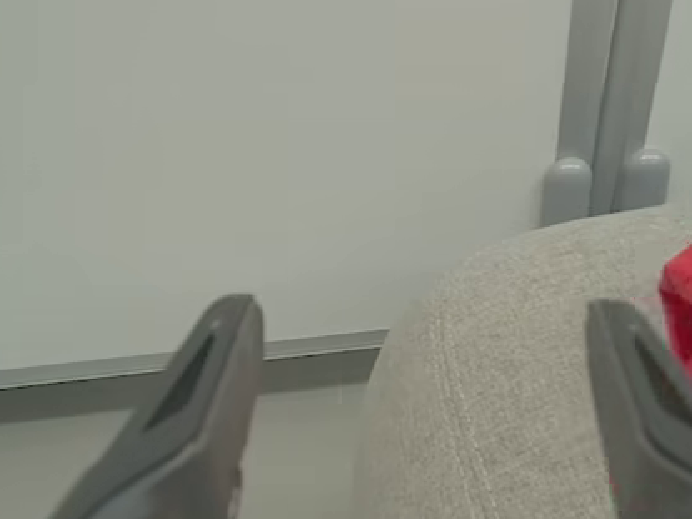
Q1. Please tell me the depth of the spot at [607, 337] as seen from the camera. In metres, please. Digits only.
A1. 0.098

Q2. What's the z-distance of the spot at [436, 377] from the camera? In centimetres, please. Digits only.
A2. 32.7

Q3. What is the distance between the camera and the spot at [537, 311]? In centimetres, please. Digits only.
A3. 32.4

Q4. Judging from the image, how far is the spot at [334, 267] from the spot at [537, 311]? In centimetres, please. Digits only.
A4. 36.6

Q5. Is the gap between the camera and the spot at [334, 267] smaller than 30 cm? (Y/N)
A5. N.

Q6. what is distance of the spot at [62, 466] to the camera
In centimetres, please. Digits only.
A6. 71.5

